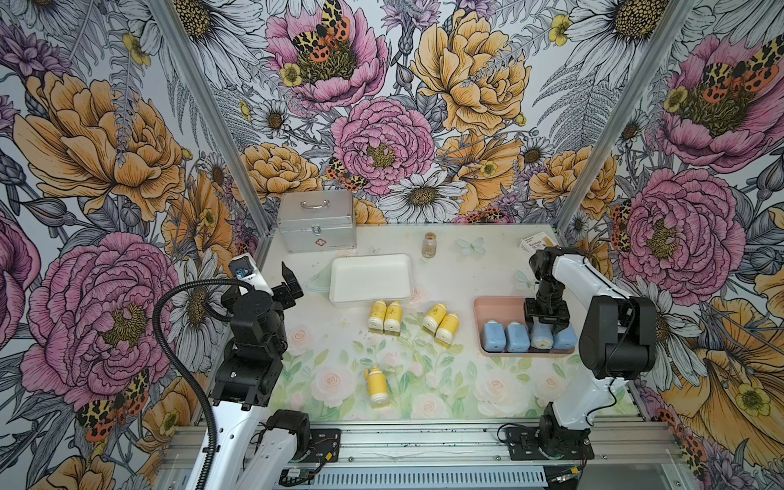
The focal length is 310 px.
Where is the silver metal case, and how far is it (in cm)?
(307, 221), 105.8 cm
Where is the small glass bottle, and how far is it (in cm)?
(429, 244), 111.1 cm
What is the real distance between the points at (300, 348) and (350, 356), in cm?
15.3
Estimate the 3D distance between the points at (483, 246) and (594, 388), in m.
0.678
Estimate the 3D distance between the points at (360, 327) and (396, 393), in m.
0.225
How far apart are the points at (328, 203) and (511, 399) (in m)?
0.832
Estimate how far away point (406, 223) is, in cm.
128.1
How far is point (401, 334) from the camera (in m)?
0.942
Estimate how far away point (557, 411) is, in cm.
66.0
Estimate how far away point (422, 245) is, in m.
1.124
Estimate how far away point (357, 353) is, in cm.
91.1
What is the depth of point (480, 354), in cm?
90.6
